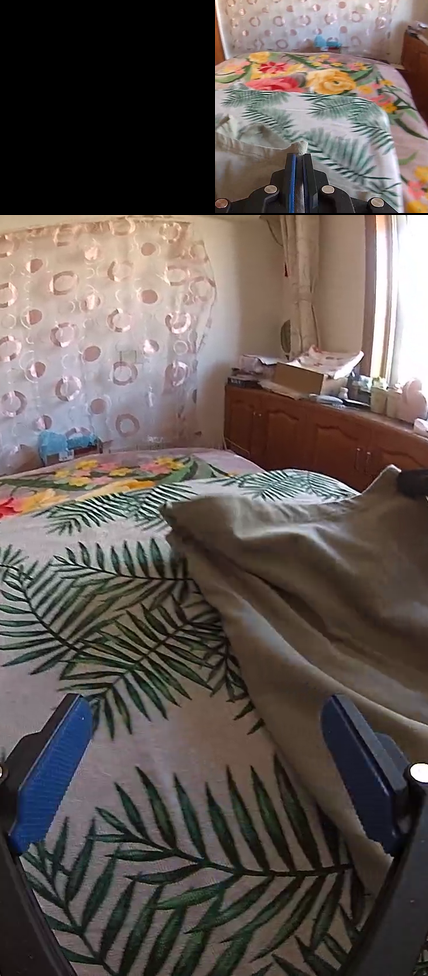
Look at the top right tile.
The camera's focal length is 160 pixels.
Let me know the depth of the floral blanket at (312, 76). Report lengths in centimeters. 93.2
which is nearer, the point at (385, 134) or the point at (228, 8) point at (385, 134)
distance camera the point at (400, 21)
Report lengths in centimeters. 156.8
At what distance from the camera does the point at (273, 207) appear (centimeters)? 6.1
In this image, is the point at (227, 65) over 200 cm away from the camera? Nope.
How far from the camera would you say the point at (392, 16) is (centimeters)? 153.3
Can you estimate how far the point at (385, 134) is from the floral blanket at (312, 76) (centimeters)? 74.3
